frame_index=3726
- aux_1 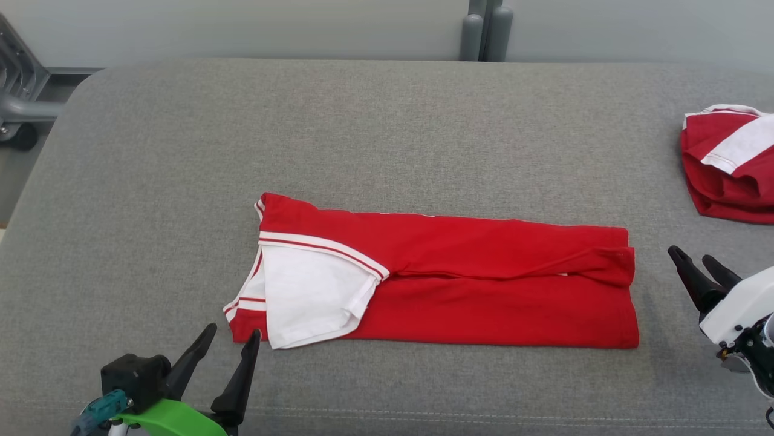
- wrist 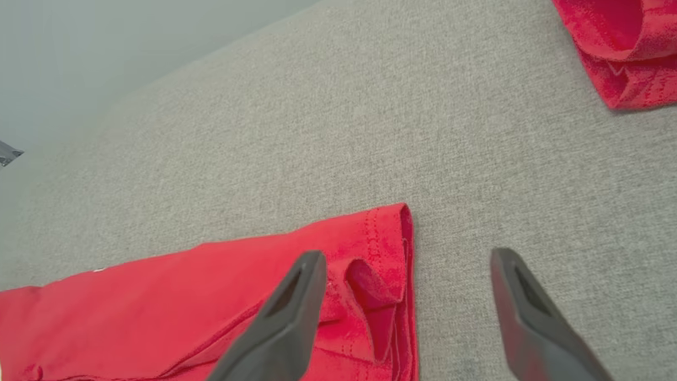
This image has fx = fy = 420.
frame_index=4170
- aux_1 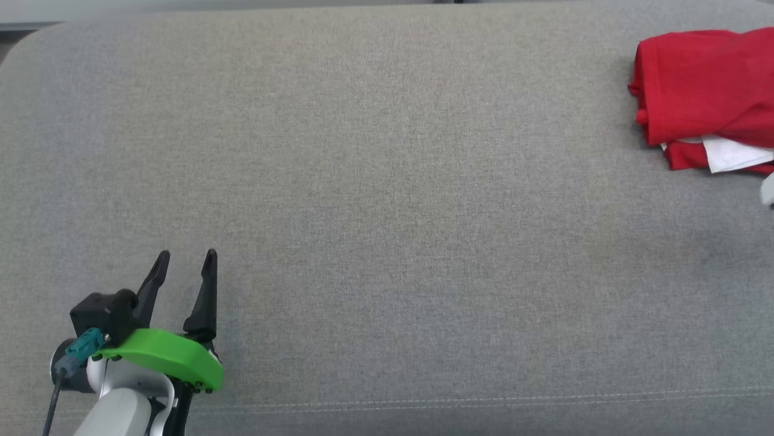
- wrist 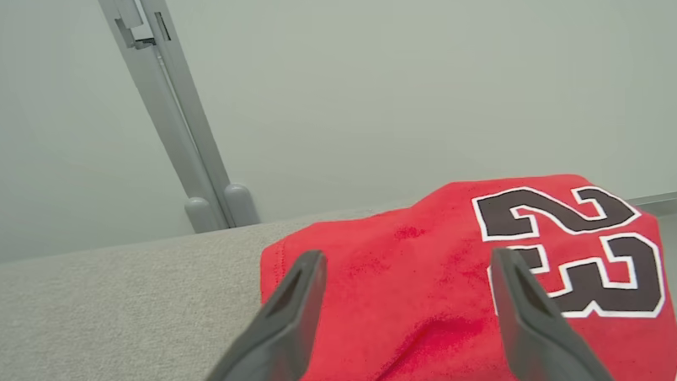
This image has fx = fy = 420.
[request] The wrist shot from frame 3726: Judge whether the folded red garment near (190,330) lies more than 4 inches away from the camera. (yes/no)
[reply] Yes.
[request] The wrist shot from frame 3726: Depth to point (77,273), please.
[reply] Roughly 13.4 inches from the viewpoint.
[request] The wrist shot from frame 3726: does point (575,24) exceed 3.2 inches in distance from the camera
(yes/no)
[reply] Yes.
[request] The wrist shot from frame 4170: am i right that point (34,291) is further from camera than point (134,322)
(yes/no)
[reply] Yes.
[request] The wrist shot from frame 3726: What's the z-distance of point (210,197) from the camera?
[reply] Estimated at 11.6 inches.
